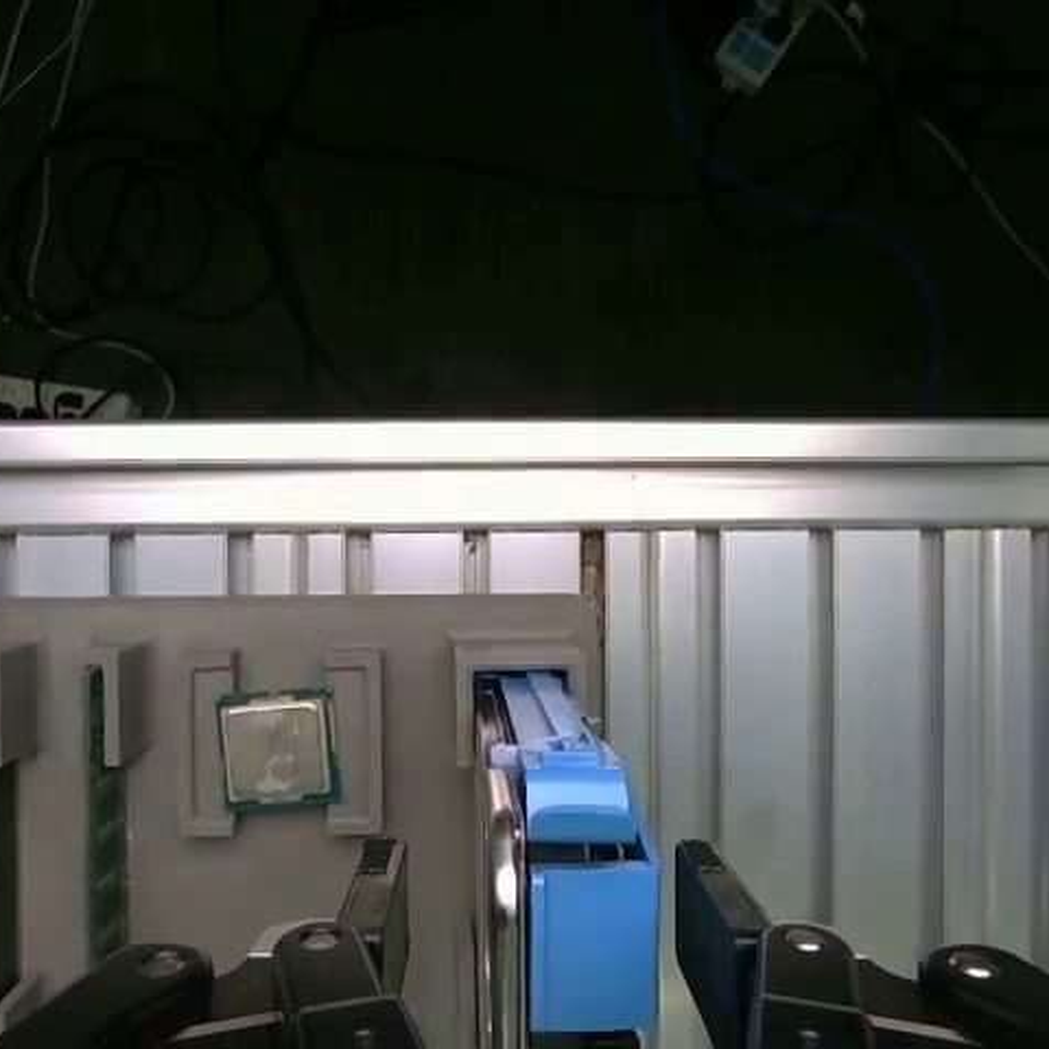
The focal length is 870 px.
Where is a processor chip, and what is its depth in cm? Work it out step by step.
Location: (274, 750)
Endpoints: (273, 696), (281, 808)
Apparent span = √((281 - 273)² + (808 - 696)²) = 112 px
Physical span ≈ 3.6 cm
Distance from the camera = focal length × physical span / apparent span = 870 × 3.6 / 112 = 28.0 cm
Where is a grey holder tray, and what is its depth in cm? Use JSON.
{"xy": [418, 634], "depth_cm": 28.8}
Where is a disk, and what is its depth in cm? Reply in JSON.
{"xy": [560, 877], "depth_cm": 13.7}
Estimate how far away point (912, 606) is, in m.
0.301
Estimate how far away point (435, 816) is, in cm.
28.6
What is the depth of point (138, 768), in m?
0.282
